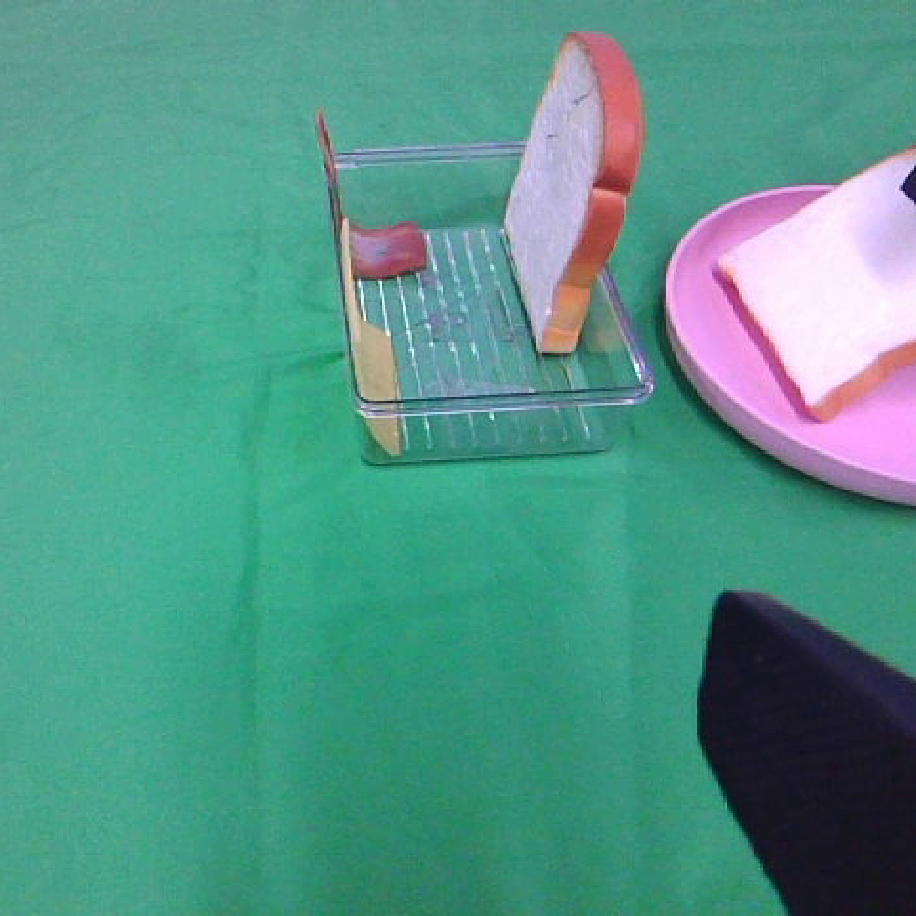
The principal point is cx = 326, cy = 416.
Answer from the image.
In the camera's frame, with x forward, y left, z up, what is the (x, y, z) position of the bread slice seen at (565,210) in m?

(0.444, -0.113, 0.097)

